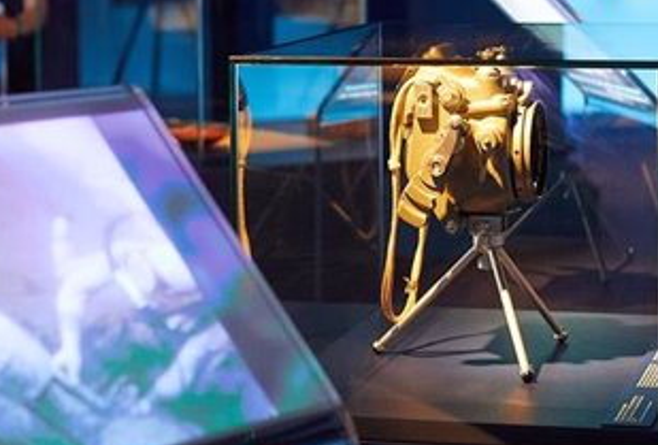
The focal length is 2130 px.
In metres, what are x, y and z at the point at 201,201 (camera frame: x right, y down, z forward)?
(-0.13, -0.02, 2.14)

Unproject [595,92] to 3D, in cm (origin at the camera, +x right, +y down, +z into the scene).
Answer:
(41, -20, 326)

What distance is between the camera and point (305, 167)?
401 centimetres

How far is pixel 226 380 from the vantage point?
6.66ft

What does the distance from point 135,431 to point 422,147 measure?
1.21 meters

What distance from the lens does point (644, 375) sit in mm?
2925

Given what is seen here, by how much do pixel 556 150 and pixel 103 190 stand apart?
4.42ft

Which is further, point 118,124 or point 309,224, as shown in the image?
point 309,224

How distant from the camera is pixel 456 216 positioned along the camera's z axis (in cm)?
310

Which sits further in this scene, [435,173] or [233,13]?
[233,13]

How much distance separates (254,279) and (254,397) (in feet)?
0.47

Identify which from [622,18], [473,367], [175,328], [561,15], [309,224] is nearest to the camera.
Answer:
[175,328]

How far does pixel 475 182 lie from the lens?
10.0 feet

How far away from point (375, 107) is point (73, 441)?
5.08 ft

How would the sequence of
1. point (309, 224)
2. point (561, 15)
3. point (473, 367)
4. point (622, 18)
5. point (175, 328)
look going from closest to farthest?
point (175, 328), point (473, 367), point (309, 224), point (561, 15), point (622, 18)

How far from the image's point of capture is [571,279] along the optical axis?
10.7ft

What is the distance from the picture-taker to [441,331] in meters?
3.18

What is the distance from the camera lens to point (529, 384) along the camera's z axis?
2952 millimetres

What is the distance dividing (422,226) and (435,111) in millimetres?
228

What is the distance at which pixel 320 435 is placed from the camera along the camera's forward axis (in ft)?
6.82

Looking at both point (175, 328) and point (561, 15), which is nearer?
point (175, 328)

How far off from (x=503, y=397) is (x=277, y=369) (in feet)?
2.96

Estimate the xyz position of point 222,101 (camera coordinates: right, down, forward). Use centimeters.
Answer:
(-33, -38, 666)
